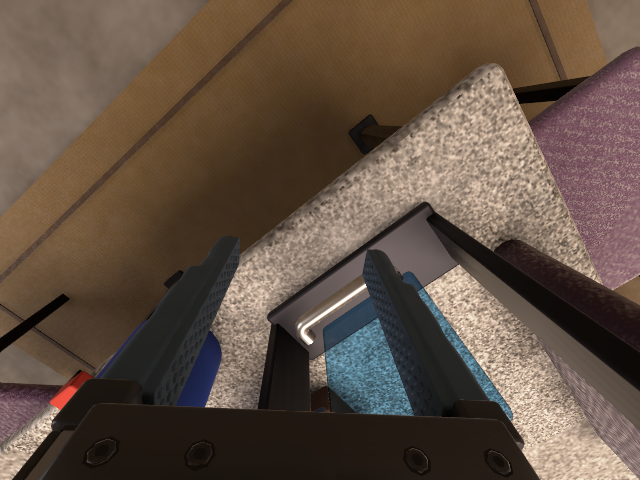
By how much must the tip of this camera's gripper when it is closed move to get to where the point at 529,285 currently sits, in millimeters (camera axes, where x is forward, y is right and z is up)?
(34, 152, -22)

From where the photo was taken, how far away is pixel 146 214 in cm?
109.3

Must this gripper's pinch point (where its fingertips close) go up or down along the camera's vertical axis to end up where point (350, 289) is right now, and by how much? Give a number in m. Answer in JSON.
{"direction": "down", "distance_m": 0.034}

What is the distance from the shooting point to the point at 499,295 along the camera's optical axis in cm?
26.6

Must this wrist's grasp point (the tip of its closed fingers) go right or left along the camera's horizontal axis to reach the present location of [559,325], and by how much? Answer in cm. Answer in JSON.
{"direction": "right", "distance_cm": 14.8}

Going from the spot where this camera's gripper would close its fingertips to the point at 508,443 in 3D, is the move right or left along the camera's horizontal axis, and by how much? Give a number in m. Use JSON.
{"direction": "right", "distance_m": 0.046}

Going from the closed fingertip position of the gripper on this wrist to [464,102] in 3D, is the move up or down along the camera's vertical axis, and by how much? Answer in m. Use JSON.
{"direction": "up", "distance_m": 0.161}

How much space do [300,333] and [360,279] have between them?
7.6cm

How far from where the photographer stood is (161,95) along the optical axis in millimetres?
952

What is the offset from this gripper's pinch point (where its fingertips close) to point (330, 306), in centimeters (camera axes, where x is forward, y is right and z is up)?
(9.8, 1.9, -5.0)

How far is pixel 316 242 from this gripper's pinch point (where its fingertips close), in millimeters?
211

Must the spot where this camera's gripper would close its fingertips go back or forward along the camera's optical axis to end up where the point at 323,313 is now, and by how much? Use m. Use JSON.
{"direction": "forward", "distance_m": 0.100}

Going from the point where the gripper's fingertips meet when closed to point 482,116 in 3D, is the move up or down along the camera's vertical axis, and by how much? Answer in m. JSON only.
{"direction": "up", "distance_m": 0.148}

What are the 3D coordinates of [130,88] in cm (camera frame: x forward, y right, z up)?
(94.1, -60.2, 48.1)

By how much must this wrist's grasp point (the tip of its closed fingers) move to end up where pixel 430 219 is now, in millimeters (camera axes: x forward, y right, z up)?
(181, 140, 33)

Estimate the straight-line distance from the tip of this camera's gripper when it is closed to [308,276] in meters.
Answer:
0.232

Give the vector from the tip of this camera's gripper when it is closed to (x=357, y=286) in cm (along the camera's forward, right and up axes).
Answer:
(9.2, 4.2, -3.2)

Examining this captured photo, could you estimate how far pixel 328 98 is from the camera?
980 millimetres
